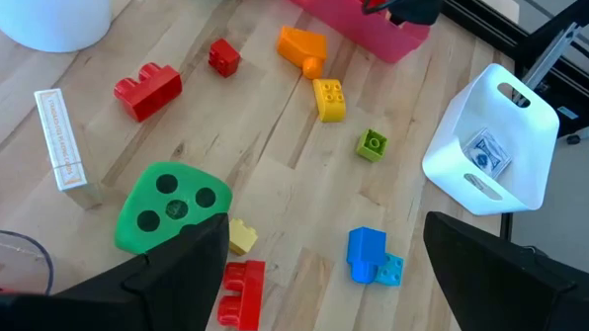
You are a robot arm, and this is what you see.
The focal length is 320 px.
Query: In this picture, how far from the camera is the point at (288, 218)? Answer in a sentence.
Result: The range from the camera to the point at (288, 218) is 36.9 cm.
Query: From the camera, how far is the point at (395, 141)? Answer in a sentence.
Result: The point at (395, 141) lies at roughly 45.7 cm from the camera.
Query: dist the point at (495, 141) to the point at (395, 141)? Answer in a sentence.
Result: The straight-line distance between the point at (495, 141) and the point at (395, 141) is 17.6 cm.
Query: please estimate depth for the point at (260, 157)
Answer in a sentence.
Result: Judging by eye, the point at (260, 157) is 38.4 cm from the camera.
